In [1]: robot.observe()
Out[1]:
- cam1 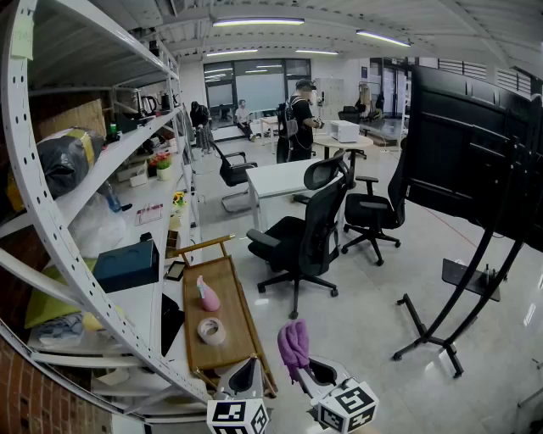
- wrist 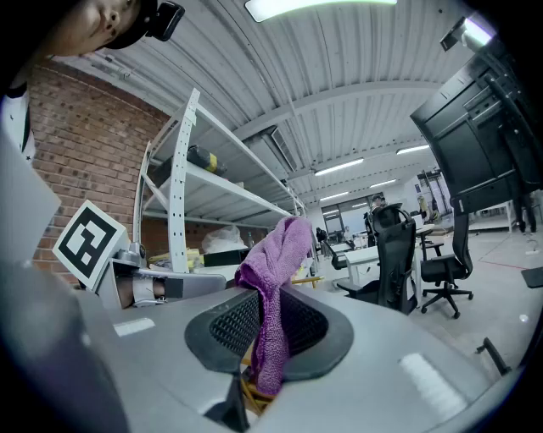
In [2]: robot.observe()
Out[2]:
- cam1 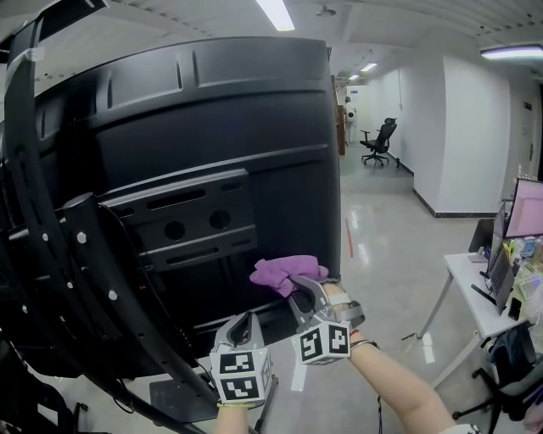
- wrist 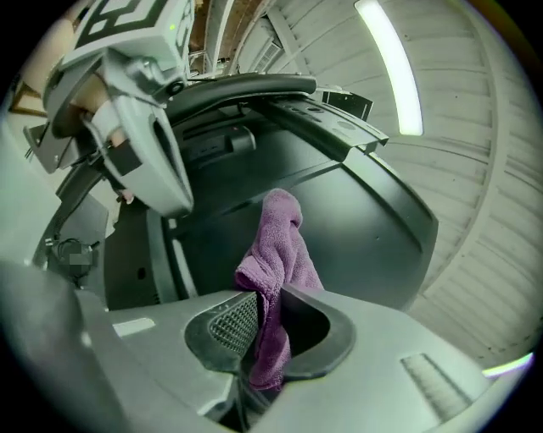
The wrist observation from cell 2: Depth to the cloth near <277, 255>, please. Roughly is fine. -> 0.1 m
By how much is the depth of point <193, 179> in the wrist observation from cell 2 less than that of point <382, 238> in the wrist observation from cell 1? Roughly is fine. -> 0.4 m
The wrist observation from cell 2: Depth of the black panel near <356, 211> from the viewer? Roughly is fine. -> 0.2 m
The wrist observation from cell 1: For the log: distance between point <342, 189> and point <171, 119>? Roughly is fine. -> 4.7 m
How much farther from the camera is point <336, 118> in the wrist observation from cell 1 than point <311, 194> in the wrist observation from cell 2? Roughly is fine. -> 1.5 m
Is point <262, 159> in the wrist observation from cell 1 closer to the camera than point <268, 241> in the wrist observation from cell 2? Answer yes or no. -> no
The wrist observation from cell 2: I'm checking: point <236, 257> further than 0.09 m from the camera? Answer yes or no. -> yes
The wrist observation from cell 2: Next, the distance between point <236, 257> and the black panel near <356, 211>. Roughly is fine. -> 0.2 m
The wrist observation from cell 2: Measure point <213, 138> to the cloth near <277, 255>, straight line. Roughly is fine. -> 0.3 m
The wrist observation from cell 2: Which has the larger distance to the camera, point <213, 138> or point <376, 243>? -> point <213, 138>
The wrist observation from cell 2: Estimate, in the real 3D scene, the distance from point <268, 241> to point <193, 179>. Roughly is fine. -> 0.2 m
